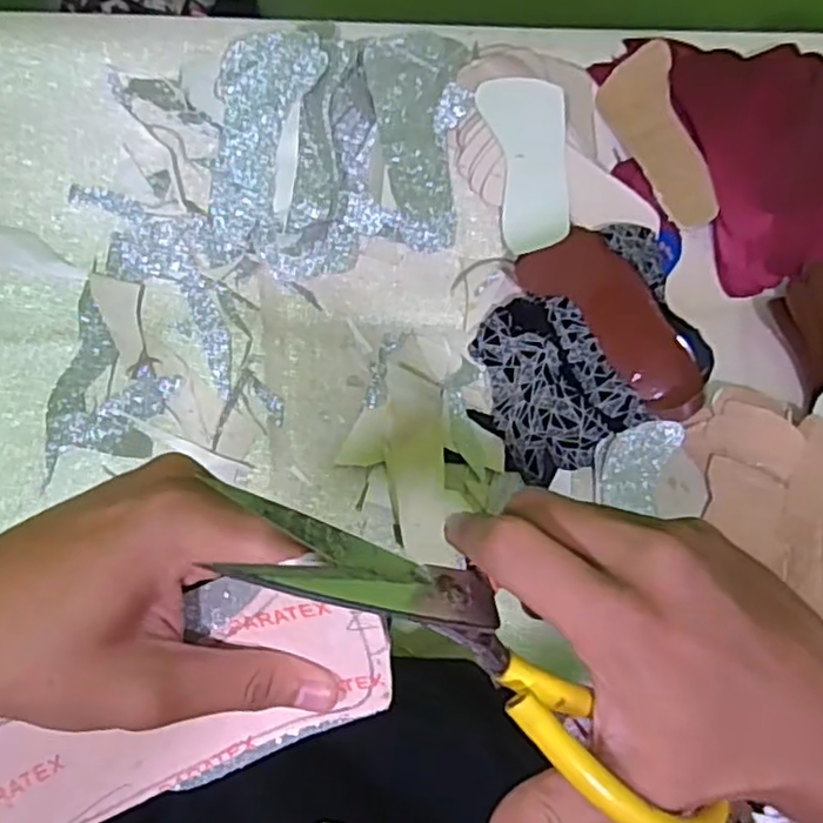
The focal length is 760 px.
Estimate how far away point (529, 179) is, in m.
0.669
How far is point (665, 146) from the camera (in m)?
0.682
